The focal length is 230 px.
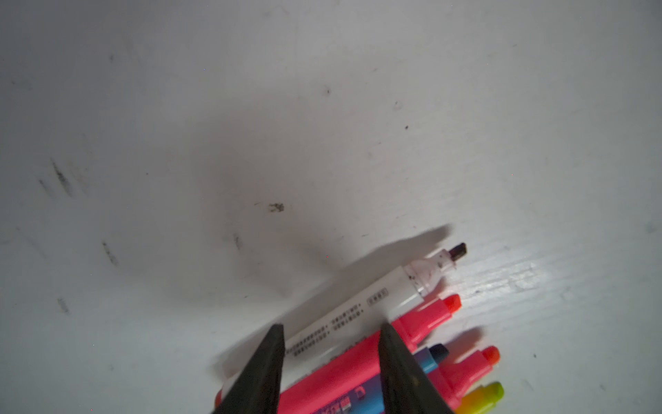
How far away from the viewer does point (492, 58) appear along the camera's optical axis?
0.087m

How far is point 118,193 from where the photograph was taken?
0.346 ft

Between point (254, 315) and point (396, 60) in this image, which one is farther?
point (254, 315)

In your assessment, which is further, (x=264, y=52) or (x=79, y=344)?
(x=79, y=344)

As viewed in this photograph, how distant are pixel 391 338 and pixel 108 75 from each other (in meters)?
0.149

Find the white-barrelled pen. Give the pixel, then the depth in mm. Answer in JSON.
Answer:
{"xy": [358, 311], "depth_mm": 98}

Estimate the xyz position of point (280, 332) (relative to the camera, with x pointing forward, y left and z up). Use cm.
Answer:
(9.3, 2.0, -4.8)

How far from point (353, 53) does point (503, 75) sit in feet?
0.188

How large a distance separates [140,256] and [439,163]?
0.141 m

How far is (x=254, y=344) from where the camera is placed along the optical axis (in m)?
0.117

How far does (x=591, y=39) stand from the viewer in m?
0.084

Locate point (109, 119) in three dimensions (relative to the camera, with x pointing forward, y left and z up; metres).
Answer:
(0.100, 0.094, 0.033)

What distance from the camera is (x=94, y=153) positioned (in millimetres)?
103

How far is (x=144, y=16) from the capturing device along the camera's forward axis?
0.301ft

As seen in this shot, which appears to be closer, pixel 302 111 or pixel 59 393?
pixel 302 111

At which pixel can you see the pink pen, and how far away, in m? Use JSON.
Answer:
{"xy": [358, 366], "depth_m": 0.102}

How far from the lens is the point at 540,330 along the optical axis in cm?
10.6

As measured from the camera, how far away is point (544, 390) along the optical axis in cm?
11.2

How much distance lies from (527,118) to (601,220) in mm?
52
